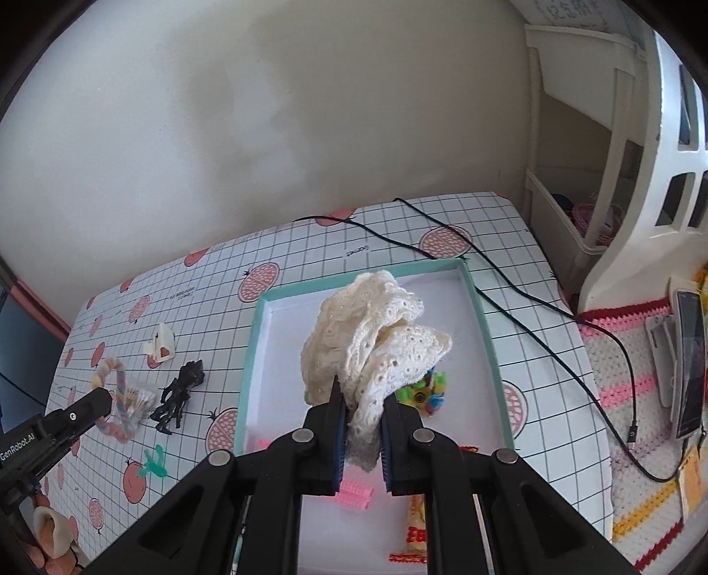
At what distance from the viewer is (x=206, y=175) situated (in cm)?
40.9

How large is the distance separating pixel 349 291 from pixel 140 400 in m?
0.352

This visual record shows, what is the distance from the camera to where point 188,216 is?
0.478 metres

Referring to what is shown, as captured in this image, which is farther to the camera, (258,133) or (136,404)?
(258,133)

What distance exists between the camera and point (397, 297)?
4.44 inches

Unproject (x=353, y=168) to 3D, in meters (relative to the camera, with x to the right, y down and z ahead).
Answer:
(-0.010, -0.247, 0.421)

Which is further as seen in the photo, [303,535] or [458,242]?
[458,242]

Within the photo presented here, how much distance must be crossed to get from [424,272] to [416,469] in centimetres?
23.5

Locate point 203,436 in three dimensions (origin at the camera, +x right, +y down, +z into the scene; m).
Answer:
(-0.175, 0.140, 0.247)

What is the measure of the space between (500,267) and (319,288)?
209 millimetres

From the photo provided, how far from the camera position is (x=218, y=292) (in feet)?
1.230

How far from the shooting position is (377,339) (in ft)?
0.338

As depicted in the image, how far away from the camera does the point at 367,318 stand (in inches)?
4.01

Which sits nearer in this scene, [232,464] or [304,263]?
[232,464]

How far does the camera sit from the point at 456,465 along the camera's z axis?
0.209 feet

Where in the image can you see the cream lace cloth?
(376, 341)

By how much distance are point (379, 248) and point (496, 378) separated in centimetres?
21.7

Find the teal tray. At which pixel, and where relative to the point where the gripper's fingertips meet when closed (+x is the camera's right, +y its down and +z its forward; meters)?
[487, 336], offset (0.106, -0.016, 0.080)

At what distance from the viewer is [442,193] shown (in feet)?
1.481
